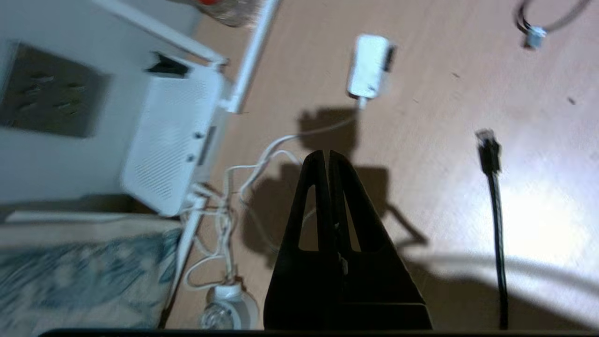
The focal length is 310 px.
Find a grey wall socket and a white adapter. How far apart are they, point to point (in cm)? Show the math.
Grey wall socket: pixel (49, 96), depth ≈ 32.3 cm
White adapter: pixel (369, 68), depth ≈ 30.2 cm
Offset across the image ≈ 33.6 cm
Depth offset = 32.3 - 30.2 = 2.1 cm
Straight-line distance = sqrt(offset across the image^2 + depth offset^2) = sqrt(33.6^2 + 2.1^2) = 33.7 cm
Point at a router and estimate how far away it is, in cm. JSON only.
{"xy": [170, 145], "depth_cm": 41.6}
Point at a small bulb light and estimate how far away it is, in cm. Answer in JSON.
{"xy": [227, 308], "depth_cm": 36.6}
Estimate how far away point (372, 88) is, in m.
0.31
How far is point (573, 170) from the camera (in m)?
0.27
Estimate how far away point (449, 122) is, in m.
0.32
